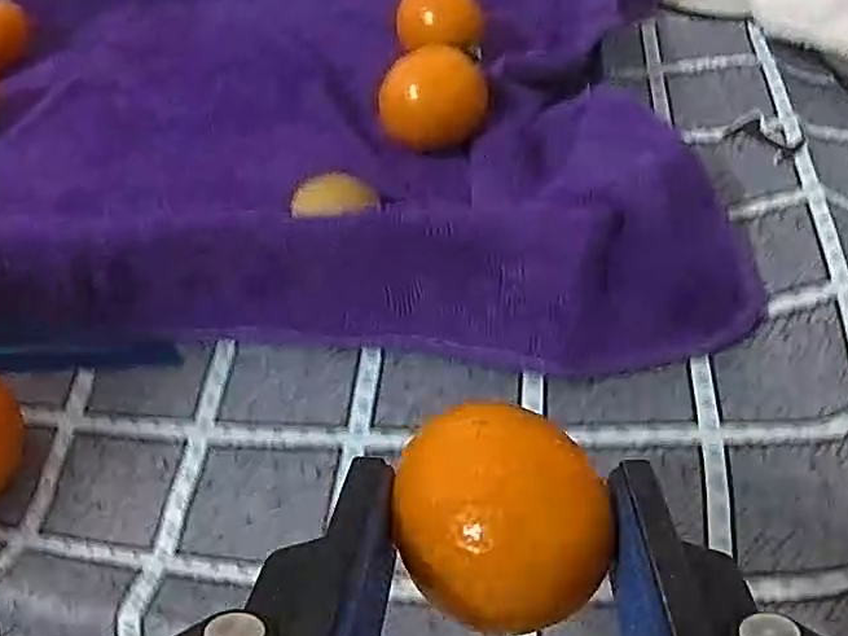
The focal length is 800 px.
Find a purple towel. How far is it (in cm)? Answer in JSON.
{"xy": [207, 68], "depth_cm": 30.2}
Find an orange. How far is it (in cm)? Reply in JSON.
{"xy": [501, 518], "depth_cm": 10.2}
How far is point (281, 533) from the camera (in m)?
0.172
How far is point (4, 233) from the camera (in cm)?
19.6
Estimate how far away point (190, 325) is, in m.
0.209
